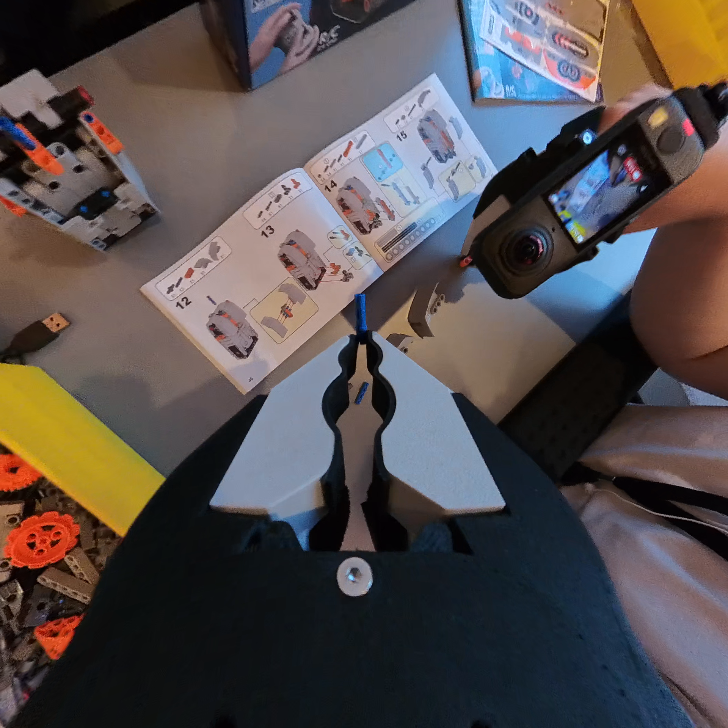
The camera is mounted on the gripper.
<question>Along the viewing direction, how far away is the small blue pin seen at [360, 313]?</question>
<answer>It's about 14.7 cm away.</answer>
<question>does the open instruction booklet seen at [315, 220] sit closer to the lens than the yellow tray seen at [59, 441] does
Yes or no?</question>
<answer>no</answer>
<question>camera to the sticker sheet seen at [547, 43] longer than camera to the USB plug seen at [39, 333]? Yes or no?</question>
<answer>yes</answer>
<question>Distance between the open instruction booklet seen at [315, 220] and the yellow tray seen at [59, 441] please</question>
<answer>I get 24.9 cm.</answer>
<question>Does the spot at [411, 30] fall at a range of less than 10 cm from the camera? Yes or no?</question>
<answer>no</answer>
